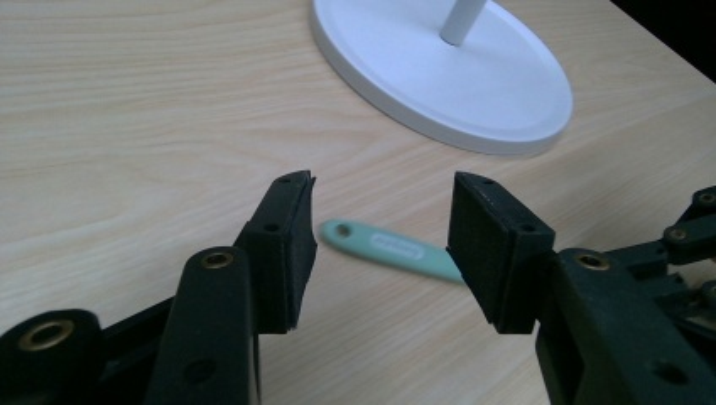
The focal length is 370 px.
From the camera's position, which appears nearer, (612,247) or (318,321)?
(318,321)

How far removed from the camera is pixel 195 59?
0.643 feet

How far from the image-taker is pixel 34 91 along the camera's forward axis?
0.156 metres

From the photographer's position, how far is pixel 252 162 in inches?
6.71

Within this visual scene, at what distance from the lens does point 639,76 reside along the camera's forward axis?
38.3 cm

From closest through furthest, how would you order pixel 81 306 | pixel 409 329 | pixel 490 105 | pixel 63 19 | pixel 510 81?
pixel 81 306, pixel 409 329, pixel 63 19, pixel 490 105, pixel 510 81

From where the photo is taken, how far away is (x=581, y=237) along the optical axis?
0.214m

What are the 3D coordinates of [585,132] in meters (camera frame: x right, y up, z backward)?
(0.176, 0.055, -0.283)

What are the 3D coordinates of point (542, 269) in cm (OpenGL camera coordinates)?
(3.9, -1.4, -7.8)

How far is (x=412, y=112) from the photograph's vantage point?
0.694ft

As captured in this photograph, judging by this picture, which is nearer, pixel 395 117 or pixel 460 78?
pixel 395 117

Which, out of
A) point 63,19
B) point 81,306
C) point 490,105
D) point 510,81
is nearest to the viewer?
point 81,306

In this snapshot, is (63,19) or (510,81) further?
(510,81)

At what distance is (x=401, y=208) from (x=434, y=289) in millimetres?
43

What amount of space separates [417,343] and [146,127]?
0.150 meters

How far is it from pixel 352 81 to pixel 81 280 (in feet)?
0.544

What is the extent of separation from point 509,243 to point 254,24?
216mm

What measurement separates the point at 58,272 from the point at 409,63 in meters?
0.211

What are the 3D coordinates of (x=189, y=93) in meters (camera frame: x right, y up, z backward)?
(-0.084, 0.054, -0.182)

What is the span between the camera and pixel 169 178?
15.3cm

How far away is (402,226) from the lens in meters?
0.177

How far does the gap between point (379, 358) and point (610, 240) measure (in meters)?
0.170

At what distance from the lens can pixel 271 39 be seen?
0.226 meters
